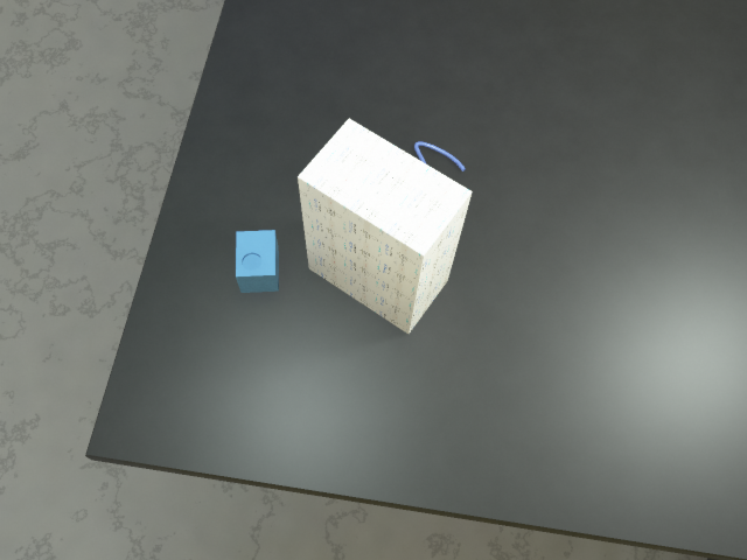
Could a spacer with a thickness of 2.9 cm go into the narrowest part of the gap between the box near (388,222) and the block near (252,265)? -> yes
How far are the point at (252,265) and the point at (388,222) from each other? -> 26.6 cm
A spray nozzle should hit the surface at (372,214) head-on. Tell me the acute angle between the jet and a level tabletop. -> 89°
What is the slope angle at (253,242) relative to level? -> 0°
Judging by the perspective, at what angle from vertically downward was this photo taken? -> 24°
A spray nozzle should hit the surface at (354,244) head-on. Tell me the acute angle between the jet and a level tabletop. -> 0°
